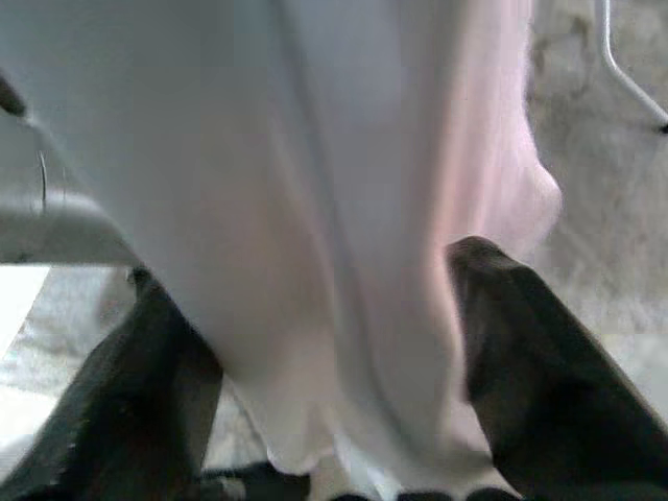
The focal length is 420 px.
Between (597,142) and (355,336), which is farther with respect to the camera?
(597,142)

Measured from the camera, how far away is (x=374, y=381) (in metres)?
0.086

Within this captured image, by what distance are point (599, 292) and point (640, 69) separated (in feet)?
1.808

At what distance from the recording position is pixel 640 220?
81.3cm

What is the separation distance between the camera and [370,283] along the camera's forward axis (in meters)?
0.081

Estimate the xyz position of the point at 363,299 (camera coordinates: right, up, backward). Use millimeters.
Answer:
(6, -10, -81)

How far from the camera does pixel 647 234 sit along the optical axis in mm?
799

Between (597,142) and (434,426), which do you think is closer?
(434,426)

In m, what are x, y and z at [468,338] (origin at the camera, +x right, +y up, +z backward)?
(0.025, -0.017, -0.079)

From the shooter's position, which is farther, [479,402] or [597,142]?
[597,142]

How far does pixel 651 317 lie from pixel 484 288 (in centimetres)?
85.1

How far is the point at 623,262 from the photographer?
2.561ft

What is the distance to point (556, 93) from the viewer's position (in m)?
0.938

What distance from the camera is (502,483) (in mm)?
77

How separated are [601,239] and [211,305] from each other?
2.979ft

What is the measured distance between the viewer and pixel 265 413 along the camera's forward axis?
8.7 centimetres

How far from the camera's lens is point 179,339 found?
0.063 metres

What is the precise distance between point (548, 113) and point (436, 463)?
100.7 cm

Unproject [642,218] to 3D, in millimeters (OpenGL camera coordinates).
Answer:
(596, 60, -813)

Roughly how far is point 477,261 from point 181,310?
0.053m

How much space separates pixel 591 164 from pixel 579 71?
24.7cm
